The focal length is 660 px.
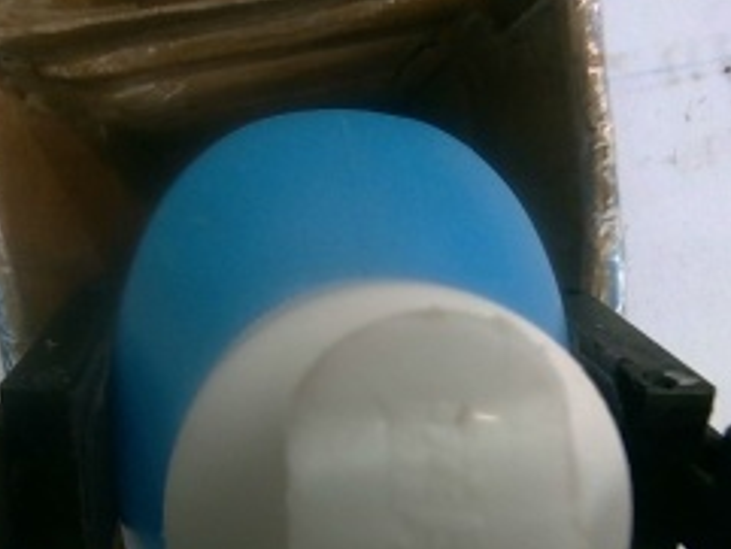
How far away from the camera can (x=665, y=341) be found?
11.74 inches

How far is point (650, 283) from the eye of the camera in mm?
296

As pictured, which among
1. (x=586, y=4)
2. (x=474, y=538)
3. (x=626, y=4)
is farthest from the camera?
(x=626, y=4)

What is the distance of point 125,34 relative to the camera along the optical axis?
11.9 cm

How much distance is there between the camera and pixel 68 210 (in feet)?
0.44

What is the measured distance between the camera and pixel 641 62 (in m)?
0.29

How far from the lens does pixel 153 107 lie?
17.3cm

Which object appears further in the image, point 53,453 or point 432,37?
point 432,37

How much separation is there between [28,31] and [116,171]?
7.0 centimetres

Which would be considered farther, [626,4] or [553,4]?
[626,4]

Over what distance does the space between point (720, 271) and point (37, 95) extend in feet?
0.91

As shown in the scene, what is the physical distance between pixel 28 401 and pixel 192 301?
0.069 ft

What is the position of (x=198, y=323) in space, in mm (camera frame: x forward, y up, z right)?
(73, -6, -19)

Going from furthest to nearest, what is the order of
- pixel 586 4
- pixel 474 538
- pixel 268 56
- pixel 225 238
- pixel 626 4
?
pixel 626 4 → pixel 268 56 → pixel 586 4 → pixel 225 238 → pixel 474 538

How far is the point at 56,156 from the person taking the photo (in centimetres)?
13.2

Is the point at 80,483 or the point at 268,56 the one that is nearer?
the point at 80,483

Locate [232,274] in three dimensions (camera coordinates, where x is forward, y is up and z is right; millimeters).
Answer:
(74, 0, -15)

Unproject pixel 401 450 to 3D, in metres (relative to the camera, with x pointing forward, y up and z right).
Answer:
(0.057, -0.015, 0.003)

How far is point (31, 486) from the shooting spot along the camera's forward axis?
69 mm

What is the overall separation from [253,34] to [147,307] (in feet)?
0.26

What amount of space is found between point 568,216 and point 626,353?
0.04m

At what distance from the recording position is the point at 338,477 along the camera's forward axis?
0.06 meters
